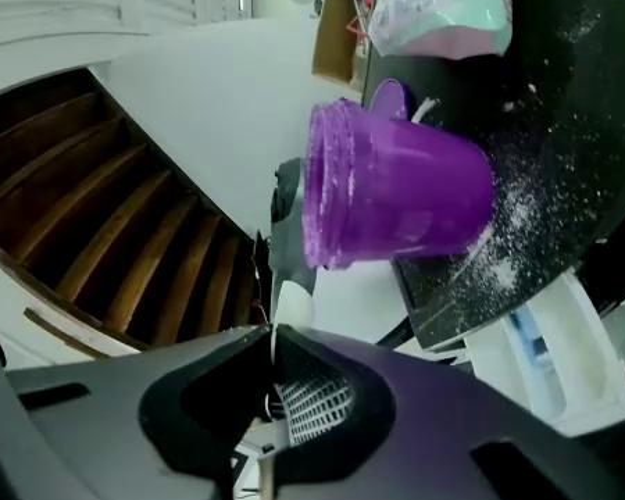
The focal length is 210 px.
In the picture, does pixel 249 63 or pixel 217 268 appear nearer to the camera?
pixel 249 63

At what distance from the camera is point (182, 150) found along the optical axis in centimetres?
125.1

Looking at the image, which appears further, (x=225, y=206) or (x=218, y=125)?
(x=225, y=206)

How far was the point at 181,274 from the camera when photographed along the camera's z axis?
1.210 metres

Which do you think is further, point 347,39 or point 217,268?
point 217,268

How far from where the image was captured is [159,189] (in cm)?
114.7

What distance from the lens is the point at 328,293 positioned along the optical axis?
0.496 metres

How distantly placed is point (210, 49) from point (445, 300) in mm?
1662

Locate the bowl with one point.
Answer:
(389, 189)

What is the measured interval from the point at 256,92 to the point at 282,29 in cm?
46.0

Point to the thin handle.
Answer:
(272, 334)

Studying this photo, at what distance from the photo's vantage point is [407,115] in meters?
0.272

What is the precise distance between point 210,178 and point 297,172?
81.3 cm

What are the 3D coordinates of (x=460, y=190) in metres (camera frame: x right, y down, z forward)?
(0.118, -0.043, 0.148)

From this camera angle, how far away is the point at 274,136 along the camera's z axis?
1.359 m

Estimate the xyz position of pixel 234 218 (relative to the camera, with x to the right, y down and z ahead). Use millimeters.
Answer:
(-698, -274, 1767)

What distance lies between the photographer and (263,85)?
1.109m

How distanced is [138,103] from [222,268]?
4.649 feet

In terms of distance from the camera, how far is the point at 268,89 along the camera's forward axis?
44.64 inches
